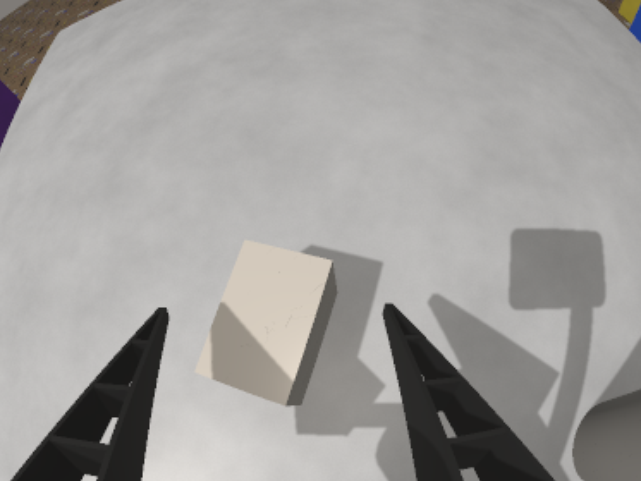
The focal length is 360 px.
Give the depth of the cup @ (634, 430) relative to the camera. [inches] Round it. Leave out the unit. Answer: 4
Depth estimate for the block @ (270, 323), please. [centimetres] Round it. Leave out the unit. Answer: 15
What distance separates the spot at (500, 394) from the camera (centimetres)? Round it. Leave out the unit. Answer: 17
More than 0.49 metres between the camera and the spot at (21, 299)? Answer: No.
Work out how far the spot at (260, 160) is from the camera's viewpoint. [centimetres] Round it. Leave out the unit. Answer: 24
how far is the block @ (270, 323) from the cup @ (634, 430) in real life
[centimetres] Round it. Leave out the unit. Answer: 17
